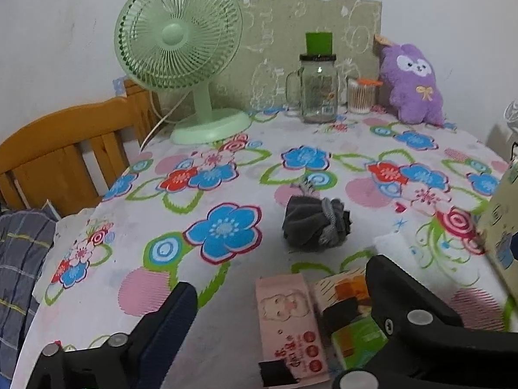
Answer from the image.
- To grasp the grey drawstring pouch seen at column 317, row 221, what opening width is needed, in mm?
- I'd say 60 mm.
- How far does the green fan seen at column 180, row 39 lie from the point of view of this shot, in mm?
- Looks like 314 mm.
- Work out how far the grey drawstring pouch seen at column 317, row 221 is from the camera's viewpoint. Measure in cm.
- About 22.7 cm from the camera.
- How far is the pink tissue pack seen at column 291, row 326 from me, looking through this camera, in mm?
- Estimated at 174 mm.
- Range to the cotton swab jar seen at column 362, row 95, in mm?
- Roughly 544 mm from the viewpoint.
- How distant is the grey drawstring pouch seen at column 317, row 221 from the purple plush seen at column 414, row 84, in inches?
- Roughly 18.0 in in a straight line.
